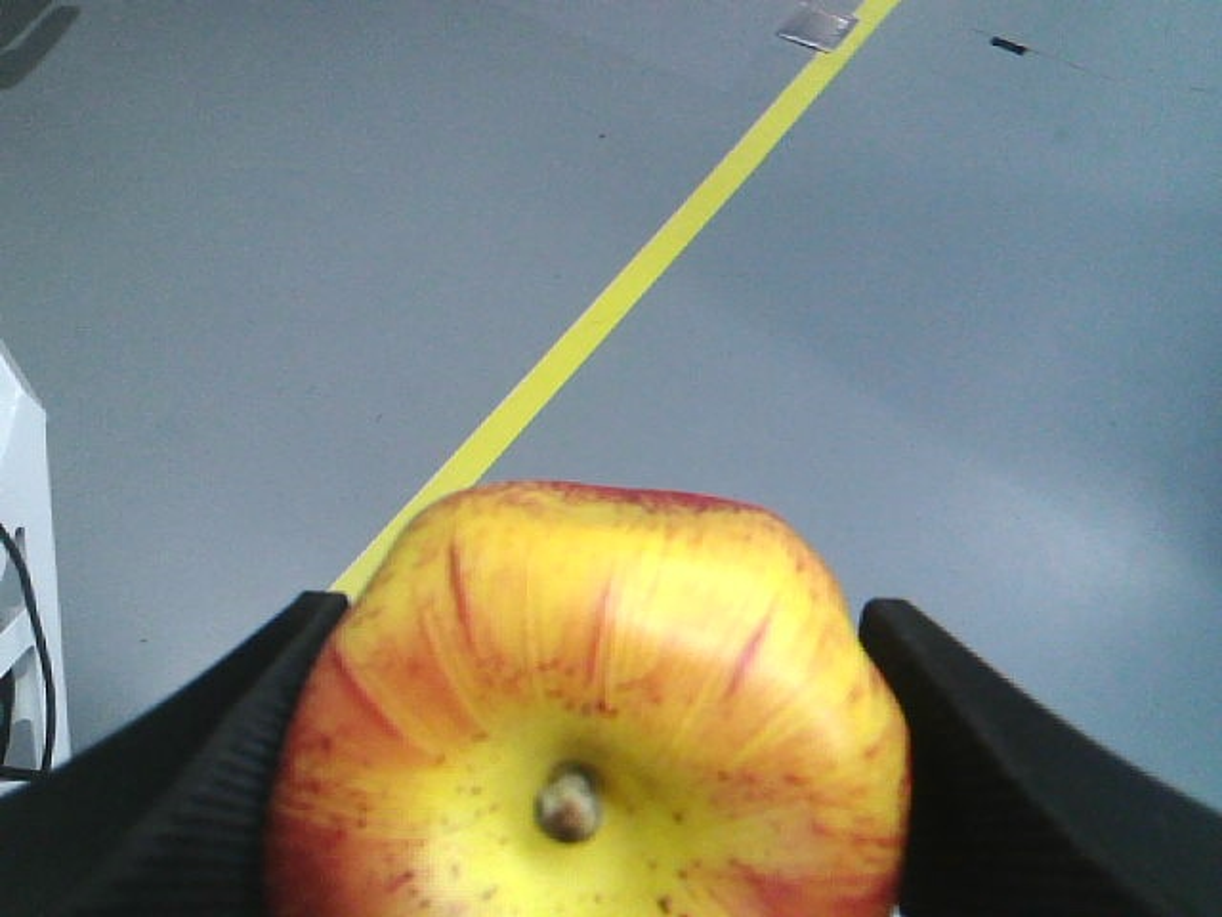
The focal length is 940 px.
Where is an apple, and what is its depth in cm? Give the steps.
Position in the image: (592, 702)
Edges: (300, 699), (894, 699)
Size in pixels = 894 - 300 = 594 px
True size ≈ 6.1 cm
Distance from the camera = focal length · true size / size in pixels = 940 · 6.1 / 594 = 9.7 cm
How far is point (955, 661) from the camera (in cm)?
10.2
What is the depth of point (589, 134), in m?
1.695
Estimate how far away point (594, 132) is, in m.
1.697
